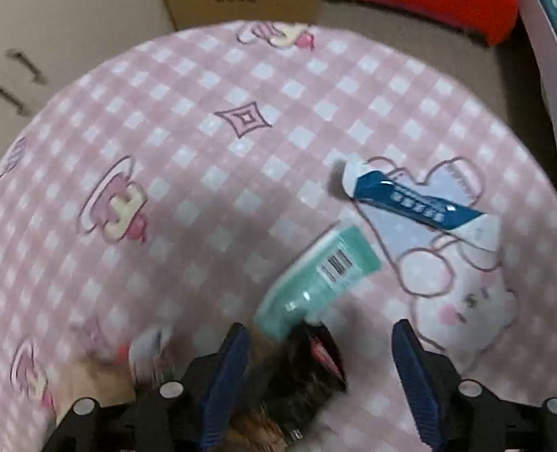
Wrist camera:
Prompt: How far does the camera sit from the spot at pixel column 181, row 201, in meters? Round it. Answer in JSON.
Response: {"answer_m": 0.16}

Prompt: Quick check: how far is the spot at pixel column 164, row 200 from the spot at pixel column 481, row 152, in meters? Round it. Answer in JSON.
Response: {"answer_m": 0.19}

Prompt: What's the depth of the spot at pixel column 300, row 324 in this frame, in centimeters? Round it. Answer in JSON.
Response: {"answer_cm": 14}

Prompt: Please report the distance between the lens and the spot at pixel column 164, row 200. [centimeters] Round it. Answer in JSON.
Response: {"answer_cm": 16}

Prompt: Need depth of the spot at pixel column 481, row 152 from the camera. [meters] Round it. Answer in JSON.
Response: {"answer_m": 0.16}

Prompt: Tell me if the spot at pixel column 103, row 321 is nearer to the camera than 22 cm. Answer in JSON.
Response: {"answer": true}

